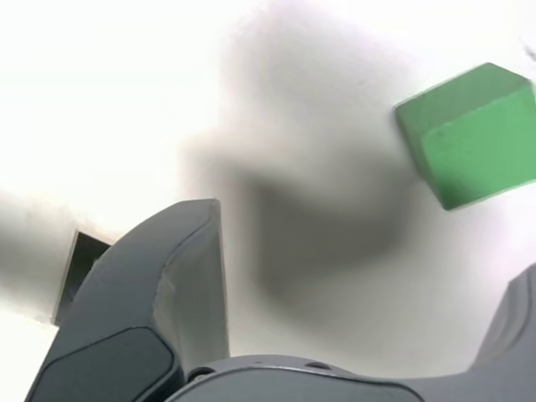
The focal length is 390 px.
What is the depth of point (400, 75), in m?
0.176
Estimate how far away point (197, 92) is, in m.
0.194
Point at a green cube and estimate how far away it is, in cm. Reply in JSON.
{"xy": [469, 128], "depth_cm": 14.7}
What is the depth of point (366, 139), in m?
0.194
